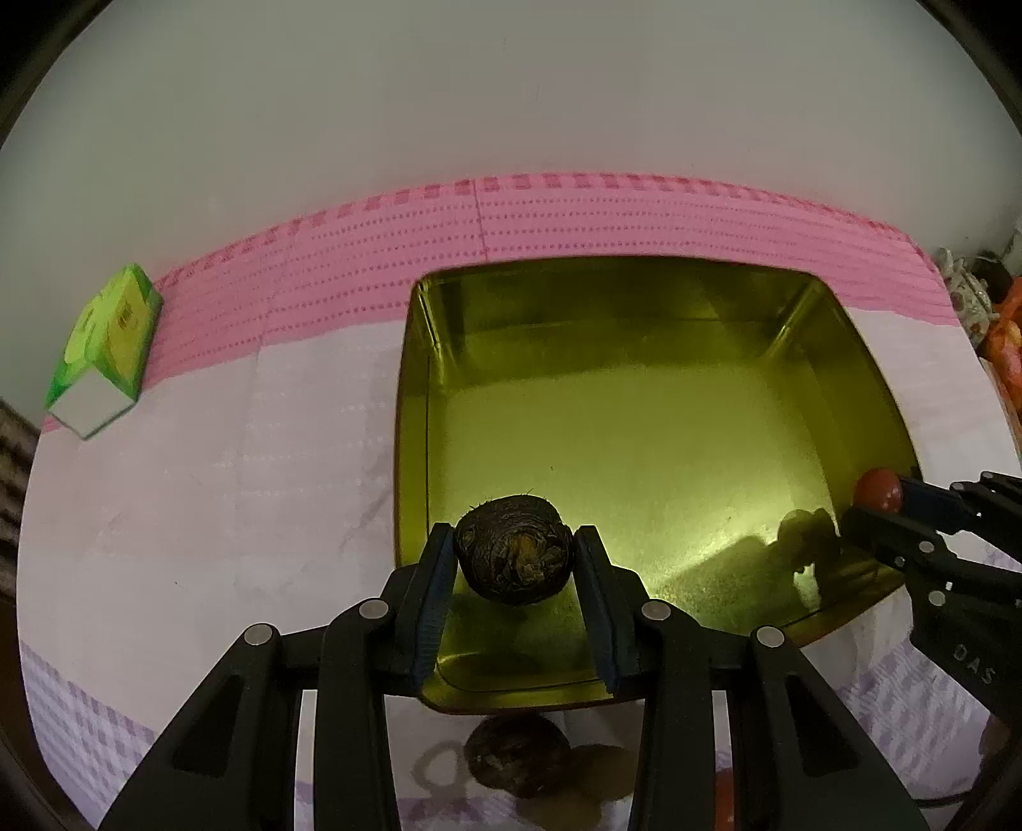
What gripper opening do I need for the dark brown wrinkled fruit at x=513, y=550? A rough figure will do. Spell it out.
thirty-five millimetres
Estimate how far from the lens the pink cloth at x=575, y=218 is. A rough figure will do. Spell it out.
two hundred fifty-nine millimetres
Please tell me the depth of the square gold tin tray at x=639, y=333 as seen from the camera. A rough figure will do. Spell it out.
two hundred seven millimetres
